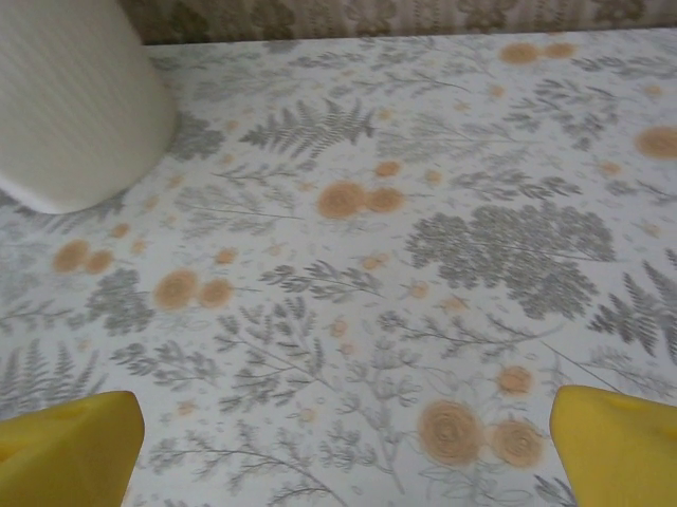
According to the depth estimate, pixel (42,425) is 7.4cm from the camera.
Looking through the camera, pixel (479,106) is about 42.0cm away.
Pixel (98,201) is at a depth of 46.2cm.
